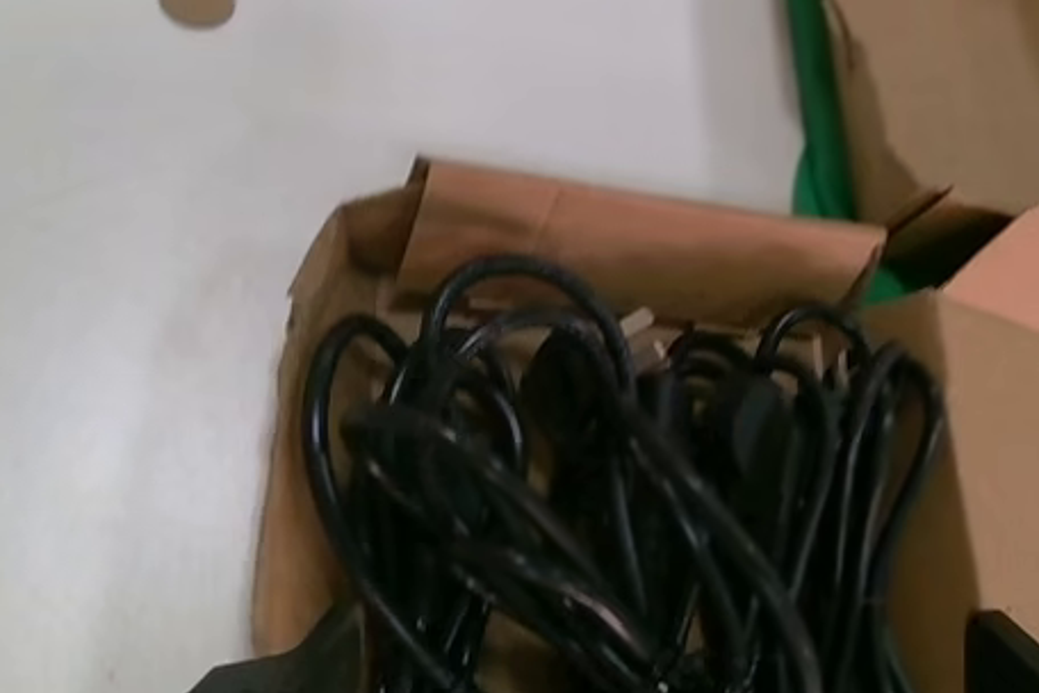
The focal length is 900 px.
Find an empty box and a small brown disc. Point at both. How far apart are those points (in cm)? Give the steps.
Empty box: pixel (958, 58), depth ≈ 47.1 cm
Small brown disc: pixel (194, 1), depth ≈ 32.3 cm
Offset in the image plane ≈ 33.8 cm
Depth offset = 47.1 - 32.3 = 14.8 cm
Straight-line distance = √(offset in the image plane² + depth offset²) = √(33.8² + 14.8²) = 36.9 cm
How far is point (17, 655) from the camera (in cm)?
22.5
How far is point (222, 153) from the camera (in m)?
0.30
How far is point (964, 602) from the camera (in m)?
0.29
